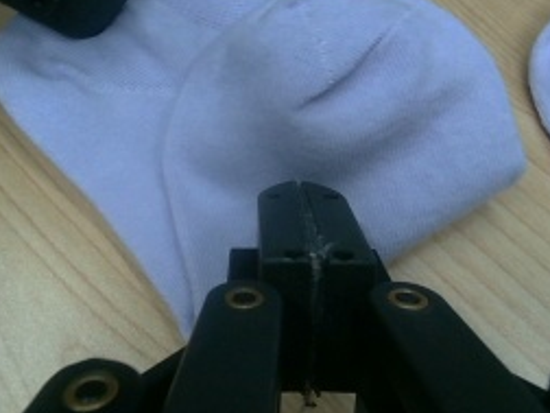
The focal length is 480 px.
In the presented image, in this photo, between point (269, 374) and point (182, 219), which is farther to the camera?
point (182, 219)

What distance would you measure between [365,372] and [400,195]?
43 mm

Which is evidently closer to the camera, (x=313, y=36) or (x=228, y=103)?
(x=313, y=36)

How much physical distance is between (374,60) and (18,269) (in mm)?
91

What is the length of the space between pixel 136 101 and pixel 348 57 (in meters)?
0.061

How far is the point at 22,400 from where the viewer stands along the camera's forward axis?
97mm

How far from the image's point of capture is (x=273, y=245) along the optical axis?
0.079 meters

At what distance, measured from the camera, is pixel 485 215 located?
122mm

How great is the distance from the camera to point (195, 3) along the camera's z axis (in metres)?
0.132

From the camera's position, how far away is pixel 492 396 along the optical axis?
0.176 feet

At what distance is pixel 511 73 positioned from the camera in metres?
0.140

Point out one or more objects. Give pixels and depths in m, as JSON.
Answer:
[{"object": "sock", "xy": [313, 81], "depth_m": 0.098}]

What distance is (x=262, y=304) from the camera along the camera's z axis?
0.070 meters

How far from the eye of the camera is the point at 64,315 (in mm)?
105

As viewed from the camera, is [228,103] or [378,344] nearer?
[378,344]

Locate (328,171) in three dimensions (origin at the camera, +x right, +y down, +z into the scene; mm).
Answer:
(11, -7, 95)

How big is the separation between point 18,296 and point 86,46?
0.067 m

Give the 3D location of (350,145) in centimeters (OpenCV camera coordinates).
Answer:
(1.6, -1.3, 10.5)
